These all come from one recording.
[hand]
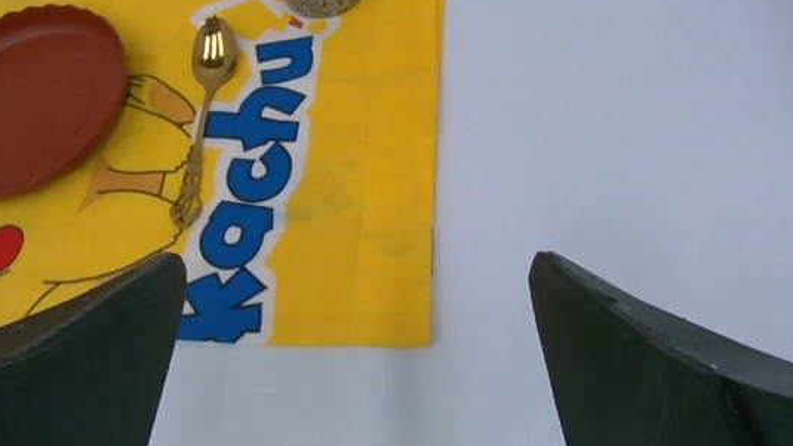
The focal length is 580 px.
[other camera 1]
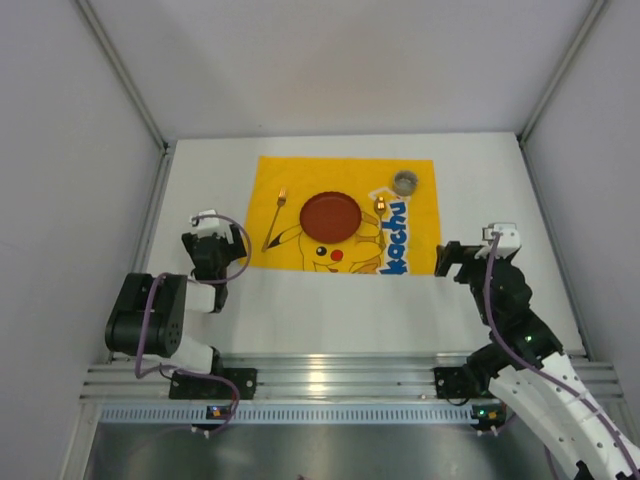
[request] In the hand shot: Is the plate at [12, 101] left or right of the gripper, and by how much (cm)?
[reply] 26.5 left
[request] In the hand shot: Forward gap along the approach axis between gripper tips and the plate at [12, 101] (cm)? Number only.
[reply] 24.8
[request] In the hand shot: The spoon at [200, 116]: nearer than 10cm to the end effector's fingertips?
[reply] no
